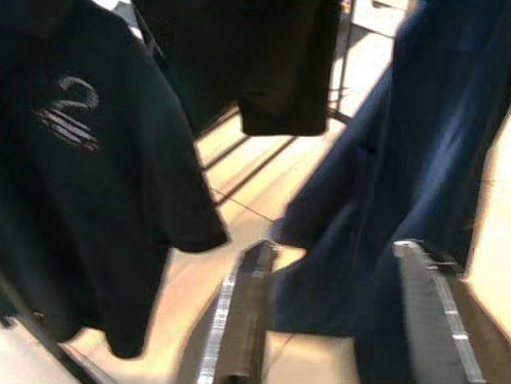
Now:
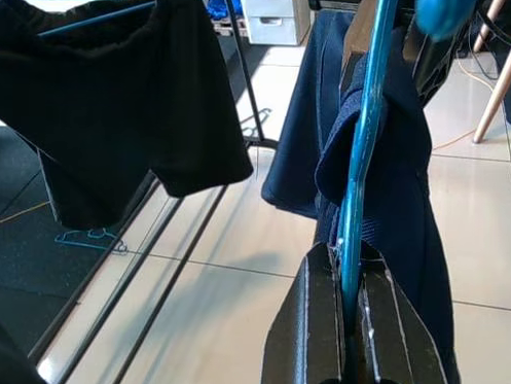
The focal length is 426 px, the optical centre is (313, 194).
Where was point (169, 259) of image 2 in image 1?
[214, 191]
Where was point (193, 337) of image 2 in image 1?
[213, 267]
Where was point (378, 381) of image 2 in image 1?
on the gripper
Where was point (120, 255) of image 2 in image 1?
hidden
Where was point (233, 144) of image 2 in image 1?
[320, 98]
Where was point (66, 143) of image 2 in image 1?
[178, 38]
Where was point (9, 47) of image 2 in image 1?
out of view
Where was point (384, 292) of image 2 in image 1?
on the gripper
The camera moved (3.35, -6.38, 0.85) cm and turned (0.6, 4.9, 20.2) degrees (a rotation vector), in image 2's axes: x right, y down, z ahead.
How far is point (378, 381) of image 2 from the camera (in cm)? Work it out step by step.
Match in image 1: it moves with the camera, so can't triangulate
Depth: about 6.5 cm
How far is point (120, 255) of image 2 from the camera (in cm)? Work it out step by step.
Match in image 1: hidden, so can't triangulate
Depth: about 122.4 cm
